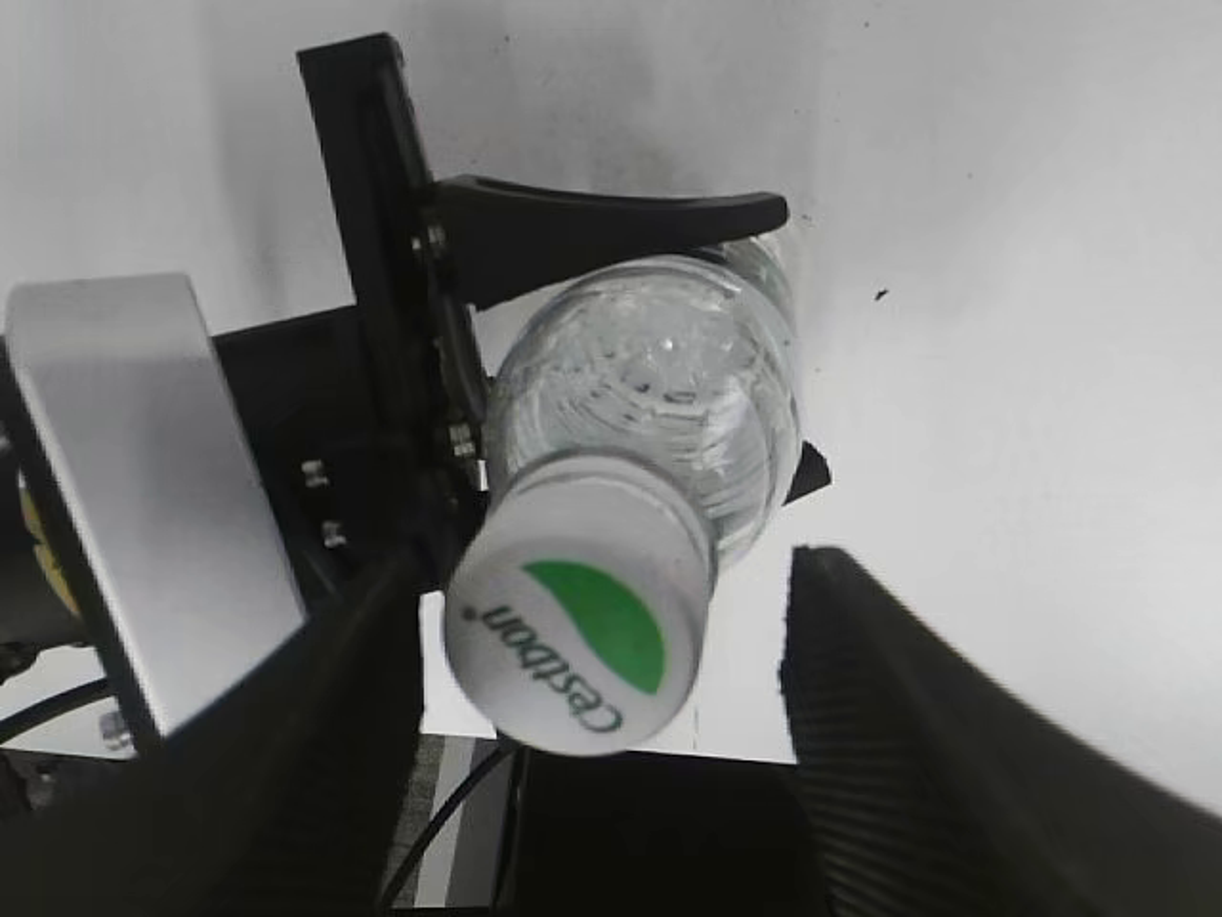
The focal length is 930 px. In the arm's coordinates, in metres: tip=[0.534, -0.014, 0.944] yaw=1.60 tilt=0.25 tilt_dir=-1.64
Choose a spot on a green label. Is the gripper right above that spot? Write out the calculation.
Green label: at (613, 619)
Spot straight below the gripper: (606, 620)
Gap right in the picture ≈ 0.003 m
Gap up in the picture ≈ 0.007 m
Picture right, in the arm's axes = (cos(yaw), sin(yaw)) = (cos(1.60), sin(1.60)) = (-0.029, 1.000)
Picture up, in the arm's axes = (-sin(yaw), cos(yaw)) = (-1.000, -0.029)
Move = gap right × picture right + gap up × picture up = 0.003 × (-0.029, 1.000) + 0.007 × (-1.000, -0.029) = (-0.007, 0.003) m
Goal = tip + move = (0.534, -0.014) + (-0.007, 0.003) = (0.527, -0.011) m
Length of the move = √((-0.007)² + 0.003²) = 0.008 m
Lined up (within 0.02 m)? 0.008 < 0.02, so yes
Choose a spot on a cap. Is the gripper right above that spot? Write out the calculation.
Cap: at (579, 593)
Spot straight below the gripper: (606, 620)
Gap right in the picture ≈ -0.001 m
Gap up in the picture ≈ 0.010 m
Picture right, in the arm's axes = (cos(yaw), sin(yaw)) = (cos(1.60), sin(1.60)) = (-0.029, 1.000)
Picture up, in the arm's axes = (-sin(yaw), cos(yaw)) = (-1.000, -0.029)
Move = gap right × picture right + gap up × picture up = -0.001 × (-0.029, 1.000) + 0.010 × (-1.000, -0.029) = (-0.010, -0.001) m
Goal = tip + move = (0.534, -0.014) + (-0.010, -0.001) = (0.524, -0.015) m
Length of the move = √((-0.010)² + (-0.001)²) = 0.010 m
Lined up (within 0.02 m)? 0.010 < 0.02, so yes
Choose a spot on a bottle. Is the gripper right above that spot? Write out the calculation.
Bottle: at (631, 344)
Spot straight below the gripper: (606, 620)
Gap right in the picture ≈ -0.009 m, after correcting for the viewing angle (in raw pixels, the point is right of the landing spot)
Gap up in the picture ≈ 0.018 m
Picture right, in the arm's axes = (cos(yaw), sin(yaw)) = (cos(1.60), sin(1.60)) = (-0.029, 1.000)
Picture up, in the arm's axes = (-sin(yaw), cos(yaw)) = (-1.000, -0.029)
Move = gap right × picture right + gap up × picture up = -0.009 × (-0.029, 1.000) + 0.018 × (-1.000, -0.029) = (-0.018, -0.010) m
Goal = tip + move = (0.534, -0.014) + (-0.018, -0.010) = (0.516, -0.024) m
Length of the move = √((-0.018)² + (-0.010)²) = 0.021 m
Lined up (within 0.02 m)? 0.021 ≥ 0.02, so no
